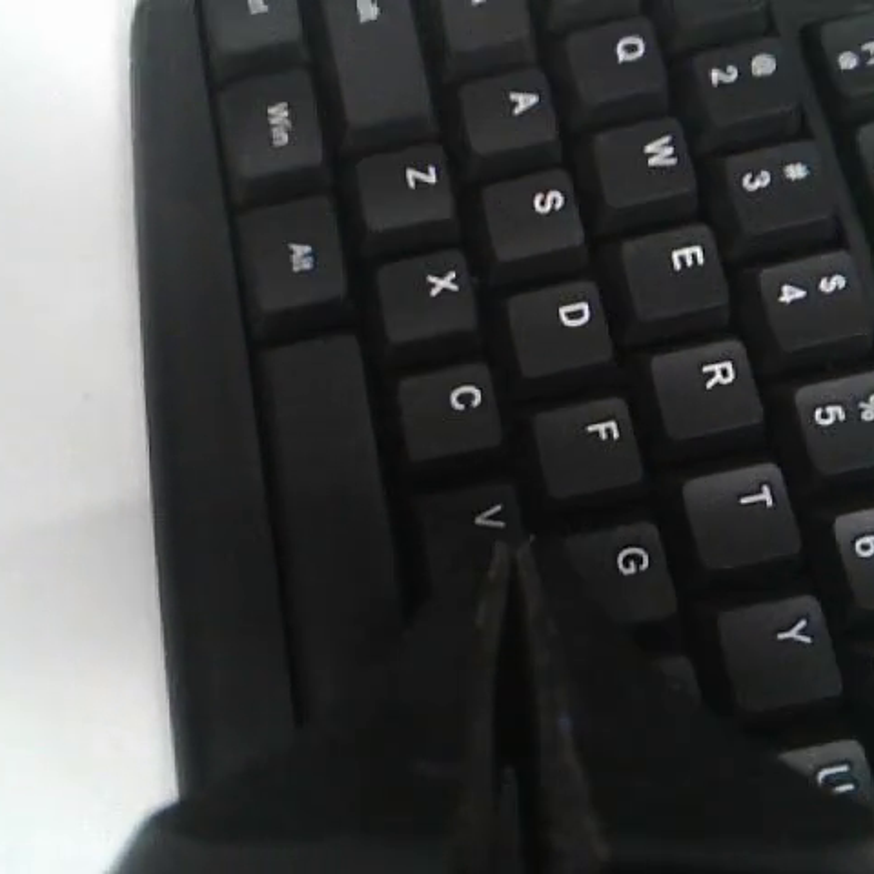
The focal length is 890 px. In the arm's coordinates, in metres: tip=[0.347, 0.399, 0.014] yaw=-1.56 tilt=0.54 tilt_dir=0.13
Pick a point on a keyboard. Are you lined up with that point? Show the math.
Keyboard: pixel (647, 272)
Where the gripper would land: (512, 648)
Error right in the picture ≈ 0.020 m
Error up in the picture ≈ 0.056 m
Picture right, in the arm's axes = (cos(yaw), sin(yaw)) = (cos(-1.56), sin(-1.56)) = (0.011, -1.000)
Picture up, in the arm's axes = (-sin(yaw), cos(yaw)) = (1.000, 0.011)
Move = error right × picture right + error up × picture up = 0.020 × (0.011, -1.000) + 0.056 × (1.000, 0.011) = (0.056, -0.019) m
New position = tip + move = (0.347, 0.399) + (0.056, -0.019) = (0.403, 0.380) m
Length of the move = √(0.056² + (-0.019)²) = 0.059 m
Lined up (within 0.02 m)? 0.059 ≥ 0.02, so no
